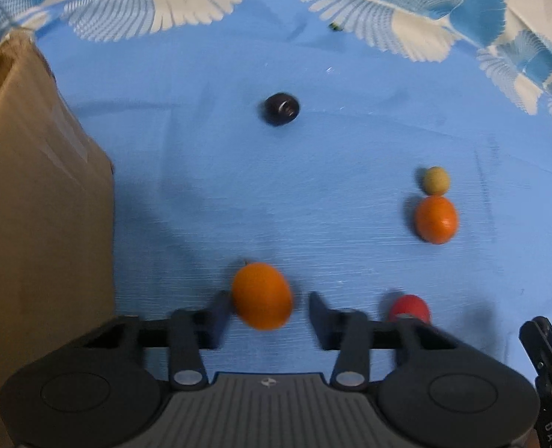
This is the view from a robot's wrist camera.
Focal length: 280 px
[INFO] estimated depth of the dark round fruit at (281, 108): 189 mm
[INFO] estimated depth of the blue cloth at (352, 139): 211 mm
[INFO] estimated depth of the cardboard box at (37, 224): 81 mm
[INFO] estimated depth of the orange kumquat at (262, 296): 134 mm
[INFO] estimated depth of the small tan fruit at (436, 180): 202 mm
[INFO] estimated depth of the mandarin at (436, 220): 181 mm
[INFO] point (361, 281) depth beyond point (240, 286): 44 mm
